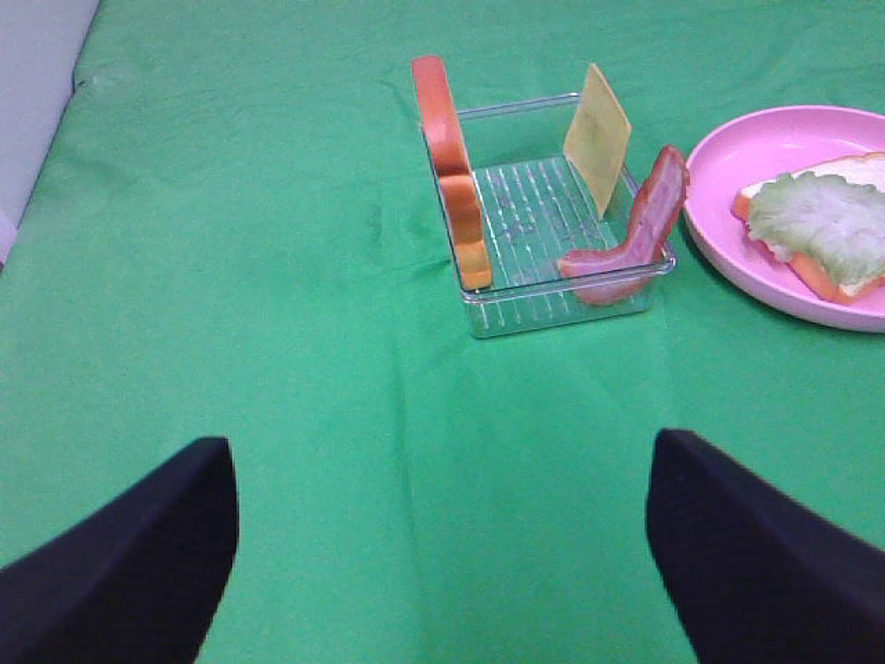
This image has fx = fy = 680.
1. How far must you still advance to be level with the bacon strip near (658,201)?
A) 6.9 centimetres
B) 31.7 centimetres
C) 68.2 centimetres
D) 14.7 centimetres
B
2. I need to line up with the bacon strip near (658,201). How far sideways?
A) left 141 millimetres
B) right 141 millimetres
B
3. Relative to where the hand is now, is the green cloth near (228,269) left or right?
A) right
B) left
B
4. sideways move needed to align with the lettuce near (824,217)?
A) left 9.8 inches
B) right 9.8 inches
B
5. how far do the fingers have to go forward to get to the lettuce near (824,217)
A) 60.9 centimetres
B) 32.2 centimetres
B
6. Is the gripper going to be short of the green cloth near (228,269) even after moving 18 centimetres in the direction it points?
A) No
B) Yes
B
